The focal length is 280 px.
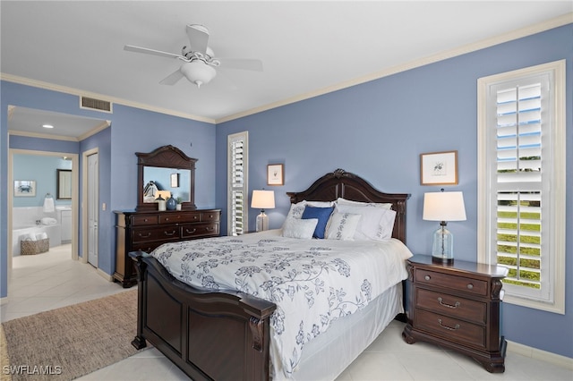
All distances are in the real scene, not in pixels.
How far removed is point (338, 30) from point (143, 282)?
9.51ft

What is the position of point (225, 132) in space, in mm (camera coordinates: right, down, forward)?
(-1224, -1152, 5676)

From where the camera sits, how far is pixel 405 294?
319 centimetres

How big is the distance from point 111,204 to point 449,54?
16.4ft

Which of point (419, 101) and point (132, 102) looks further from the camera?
point (132, 102)

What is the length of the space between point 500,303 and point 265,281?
2.08m

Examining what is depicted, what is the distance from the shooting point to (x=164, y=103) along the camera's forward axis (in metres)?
4.73

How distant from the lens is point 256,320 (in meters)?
1.44

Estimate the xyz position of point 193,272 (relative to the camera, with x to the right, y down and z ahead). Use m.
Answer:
(-0.68, 0.60, 2.10)

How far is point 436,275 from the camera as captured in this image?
255 cm

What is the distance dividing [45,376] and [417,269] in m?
3.21

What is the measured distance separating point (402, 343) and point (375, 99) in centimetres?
271

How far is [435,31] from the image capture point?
262cm

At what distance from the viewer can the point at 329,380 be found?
1.97m

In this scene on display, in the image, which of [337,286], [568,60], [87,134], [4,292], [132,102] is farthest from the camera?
[87,134]

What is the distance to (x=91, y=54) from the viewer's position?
3021mm

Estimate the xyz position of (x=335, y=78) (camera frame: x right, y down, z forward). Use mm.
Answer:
(630, -1451, 3674)

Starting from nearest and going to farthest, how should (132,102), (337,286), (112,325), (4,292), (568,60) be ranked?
1. (337,286)
2. (568,60)
3. (112,325)
4. (4,292)
5. (132,102)

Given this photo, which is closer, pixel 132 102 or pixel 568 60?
pixel 568 60

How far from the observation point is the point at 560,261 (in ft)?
7.69

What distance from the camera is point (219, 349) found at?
1.75 metres

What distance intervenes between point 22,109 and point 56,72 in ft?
2.96

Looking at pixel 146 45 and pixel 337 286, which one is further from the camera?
pixel 146 45
